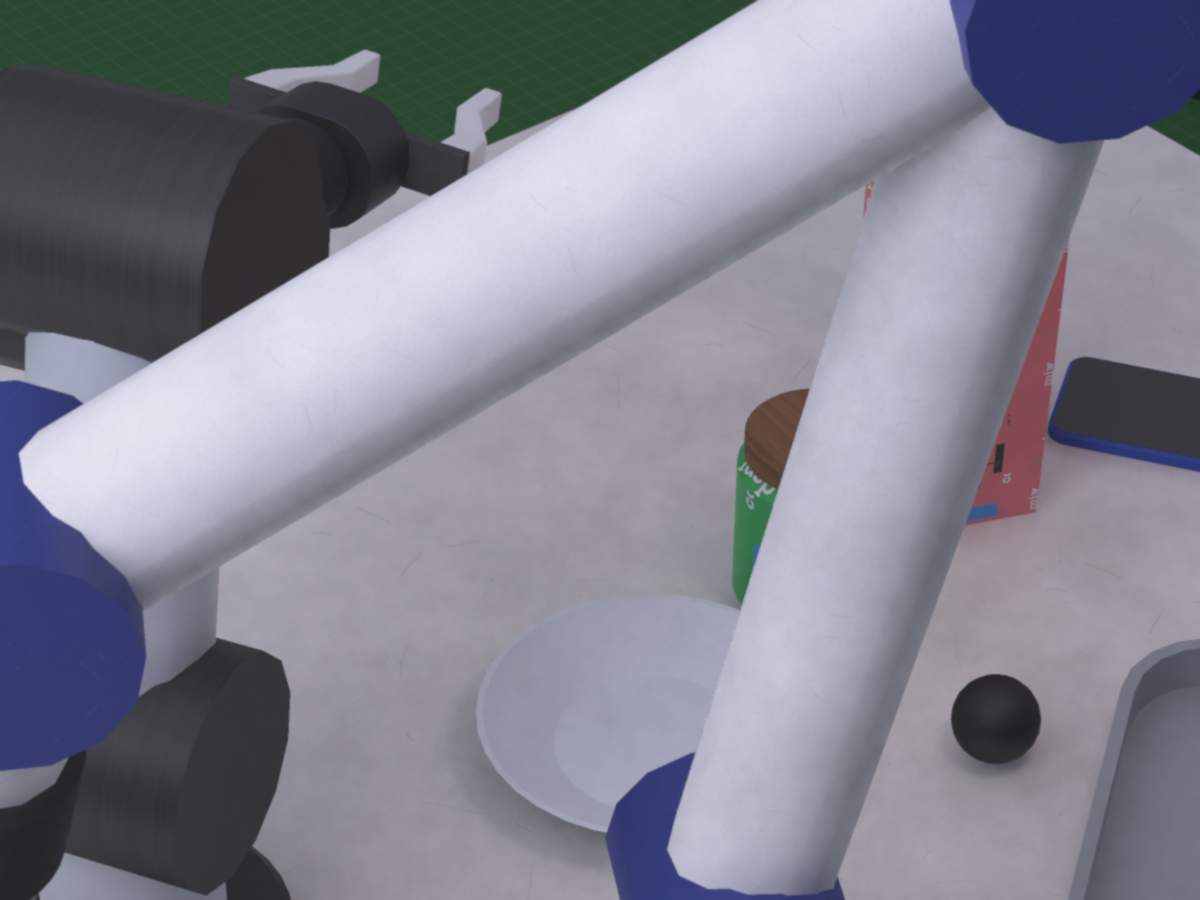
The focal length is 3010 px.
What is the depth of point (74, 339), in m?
1.050
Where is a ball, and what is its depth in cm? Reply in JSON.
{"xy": [995, 719], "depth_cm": 131.6}
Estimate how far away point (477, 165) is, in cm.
123.9
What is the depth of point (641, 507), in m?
1.482
